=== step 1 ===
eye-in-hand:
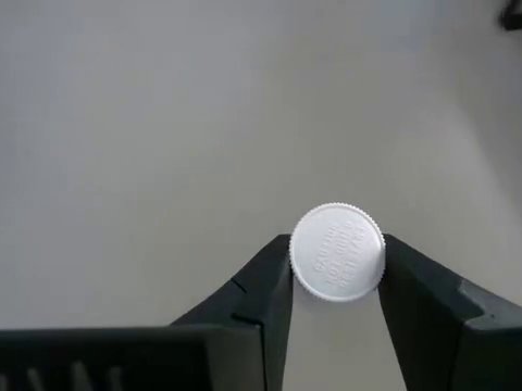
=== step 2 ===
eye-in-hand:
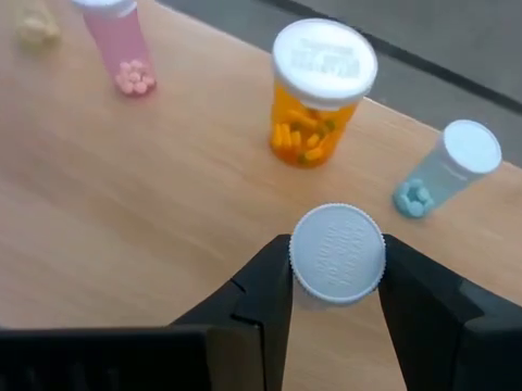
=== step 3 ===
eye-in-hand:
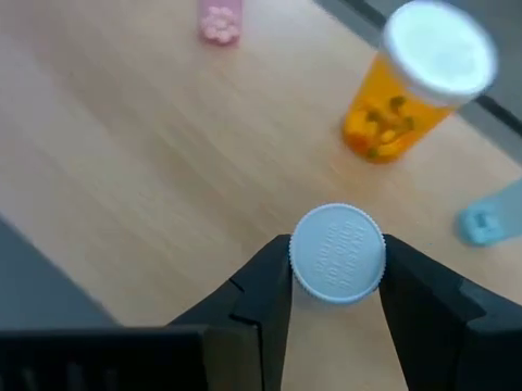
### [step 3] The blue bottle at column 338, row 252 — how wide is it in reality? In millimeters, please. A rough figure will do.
~26 mm

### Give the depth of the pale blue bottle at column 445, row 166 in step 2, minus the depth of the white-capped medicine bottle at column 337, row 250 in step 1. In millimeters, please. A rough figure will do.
57 mm

